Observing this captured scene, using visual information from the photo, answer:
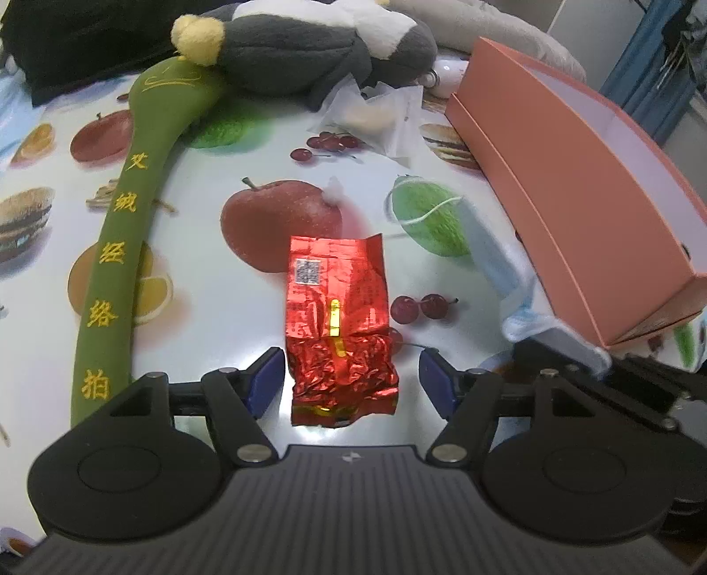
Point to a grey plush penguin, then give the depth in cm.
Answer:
(309, 49), 24.8 cm

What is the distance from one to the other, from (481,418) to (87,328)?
171 millimetres

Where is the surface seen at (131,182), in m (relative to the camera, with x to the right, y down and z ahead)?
(-0.142, -0.061, 0.172)

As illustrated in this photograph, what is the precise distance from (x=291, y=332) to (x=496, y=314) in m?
0.141

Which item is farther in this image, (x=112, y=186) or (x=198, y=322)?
(x=112, y=186)

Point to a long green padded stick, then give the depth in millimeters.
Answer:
(119, 248), 151 millimeters

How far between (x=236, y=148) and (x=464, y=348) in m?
0.237

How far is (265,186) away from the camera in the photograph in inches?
9.37

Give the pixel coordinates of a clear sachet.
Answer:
(376, 115)

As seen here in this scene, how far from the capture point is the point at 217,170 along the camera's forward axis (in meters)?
0.238

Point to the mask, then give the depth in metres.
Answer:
(499,266), 0.160 metres

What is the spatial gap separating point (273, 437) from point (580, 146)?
0.279 m

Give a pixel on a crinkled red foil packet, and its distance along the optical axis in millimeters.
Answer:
[338, 319], 167 millimeters

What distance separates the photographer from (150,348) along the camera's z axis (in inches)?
6.02

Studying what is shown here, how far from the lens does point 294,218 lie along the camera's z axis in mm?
226

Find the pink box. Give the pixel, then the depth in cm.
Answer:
(575, 199), 20.5 cm

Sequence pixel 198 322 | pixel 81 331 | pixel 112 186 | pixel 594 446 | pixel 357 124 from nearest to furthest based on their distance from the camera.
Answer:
pixel 594 446 < pixel 81 331 < pixel 198 322 < pixel 112 186 < pixel 357 124

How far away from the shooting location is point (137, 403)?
2.93 inches

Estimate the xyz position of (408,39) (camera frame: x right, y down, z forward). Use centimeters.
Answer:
(6.3, -26.9, 29.9)

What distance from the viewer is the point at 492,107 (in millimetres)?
291

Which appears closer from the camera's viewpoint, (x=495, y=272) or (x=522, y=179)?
(x=495, y=272)

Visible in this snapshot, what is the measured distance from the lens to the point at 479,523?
0.131ft

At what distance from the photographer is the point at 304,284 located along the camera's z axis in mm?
177
